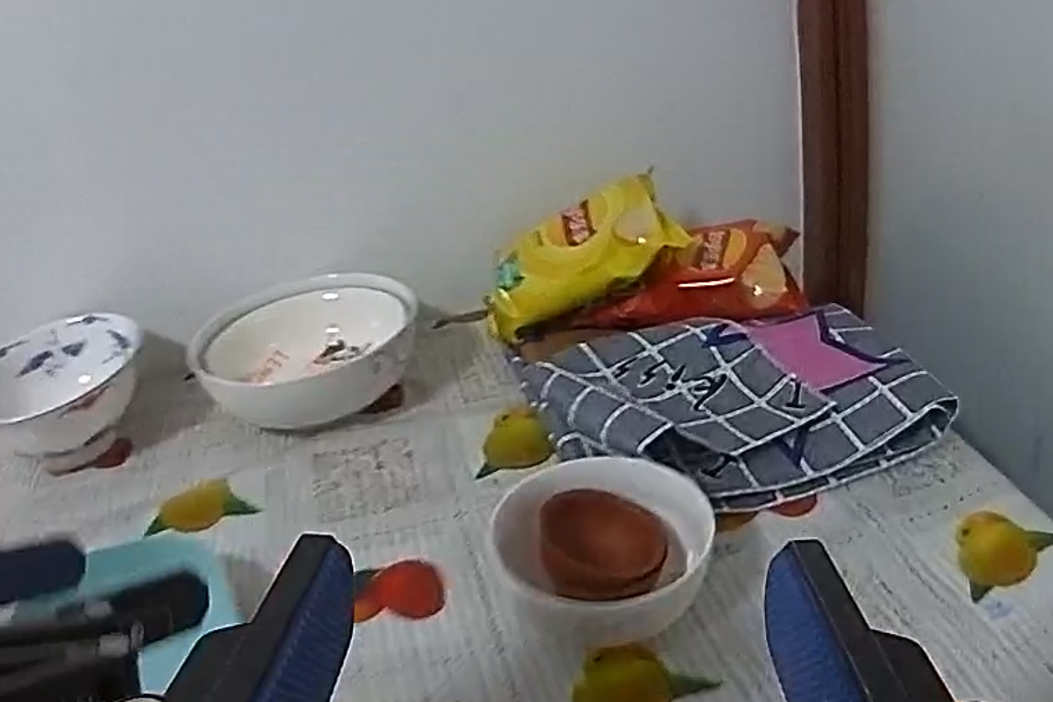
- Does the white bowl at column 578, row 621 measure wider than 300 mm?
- no
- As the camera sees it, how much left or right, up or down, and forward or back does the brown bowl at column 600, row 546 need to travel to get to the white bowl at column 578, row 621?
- left by 13 mm, then down by 27 mm, then back by 51 mm
